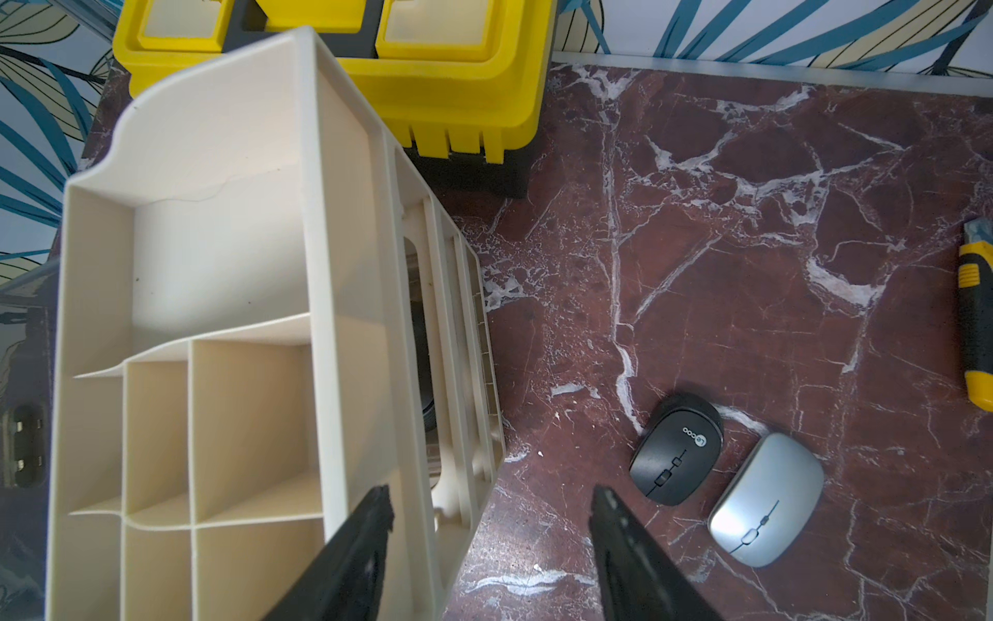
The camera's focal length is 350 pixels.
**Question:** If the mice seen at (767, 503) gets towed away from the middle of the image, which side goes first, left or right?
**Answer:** right

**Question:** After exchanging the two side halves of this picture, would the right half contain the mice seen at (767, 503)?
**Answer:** no

